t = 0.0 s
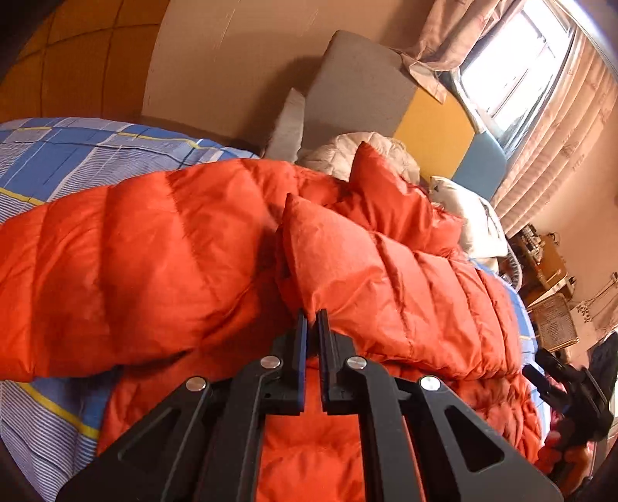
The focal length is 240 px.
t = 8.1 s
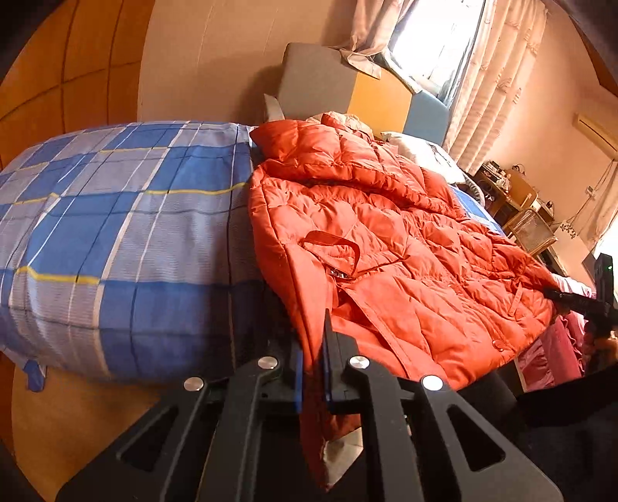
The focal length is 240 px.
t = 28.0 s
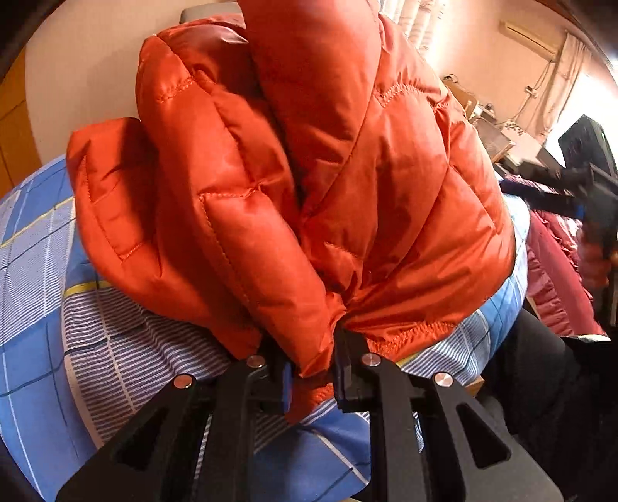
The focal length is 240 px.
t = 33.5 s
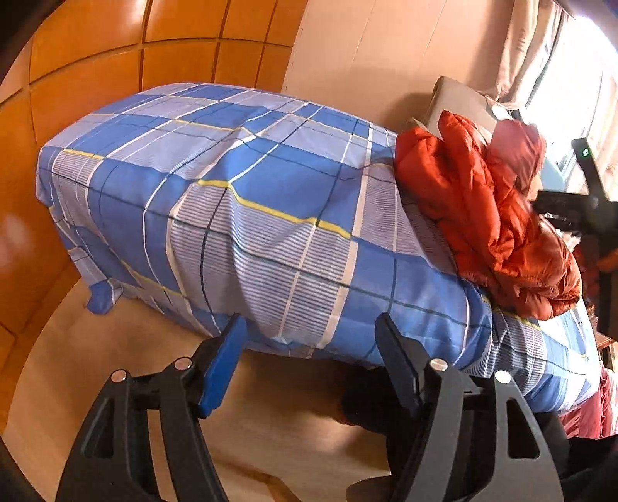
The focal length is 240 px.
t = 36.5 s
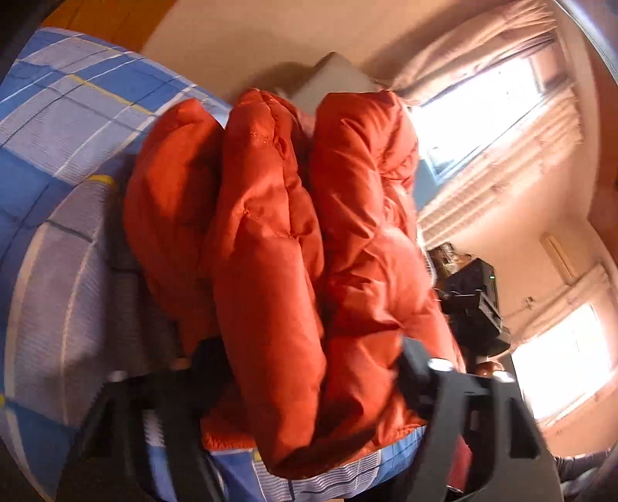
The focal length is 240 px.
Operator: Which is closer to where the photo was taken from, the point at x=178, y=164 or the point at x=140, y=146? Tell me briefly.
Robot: Closer: the point at x=178, y=164
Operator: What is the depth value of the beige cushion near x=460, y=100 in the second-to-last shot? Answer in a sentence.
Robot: It's roughly 84.1 cm from the lens.
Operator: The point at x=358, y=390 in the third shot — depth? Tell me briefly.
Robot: 7.5 cm from the camera.
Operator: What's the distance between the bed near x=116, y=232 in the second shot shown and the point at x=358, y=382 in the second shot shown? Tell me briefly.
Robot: ~26.7 cm
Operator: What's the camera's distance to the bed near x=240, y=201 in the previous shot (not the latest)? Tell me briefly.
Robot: Somewhere near 20.7 cm.
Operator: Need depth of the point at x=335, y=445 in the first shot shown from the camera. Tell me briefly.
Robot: 10.9 cm or so.
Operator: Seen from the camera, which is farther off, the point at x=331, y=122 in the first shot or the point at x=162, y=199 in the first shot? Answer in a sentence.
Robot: The point at x=331, y=122 in the first shot, it's more distant.
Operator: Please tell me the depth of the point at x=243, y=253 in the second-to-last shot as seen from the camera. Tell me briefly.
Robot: Close to 18.6 cm.
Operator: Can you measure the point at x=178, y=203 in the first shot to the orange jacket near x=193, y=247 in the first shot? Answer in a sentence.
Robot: I get 5.0 cm.
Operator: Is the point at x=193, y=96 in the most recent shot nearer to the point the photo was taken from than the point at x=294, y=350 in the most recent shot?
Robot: Nope
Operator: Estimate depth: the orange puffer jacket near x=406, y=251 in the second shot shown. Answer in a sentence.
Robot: It's roughly 28.2 cm from the lens.
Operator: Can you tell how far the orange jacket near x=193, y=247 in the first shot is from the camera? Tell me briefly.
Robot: Estimated at 15.4 cm.
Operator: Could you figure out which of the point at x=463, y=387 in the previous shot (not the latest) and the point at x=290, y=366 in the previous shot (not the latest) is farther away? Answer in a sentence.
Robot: My answer is the point at x=290, y=366 in the previous shot (not the latest).
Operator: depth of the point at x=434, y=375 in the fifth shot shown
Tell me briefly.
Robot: Maybe 6.9 cm.
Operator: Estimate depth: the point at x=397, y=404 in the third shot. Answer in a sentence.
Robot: That's 6.1 cm.
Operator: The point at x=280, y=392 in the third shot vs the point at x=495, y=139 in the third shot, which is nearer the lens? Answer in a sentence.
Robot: The point at x=280, y=392 in the third shot is the nearer one.
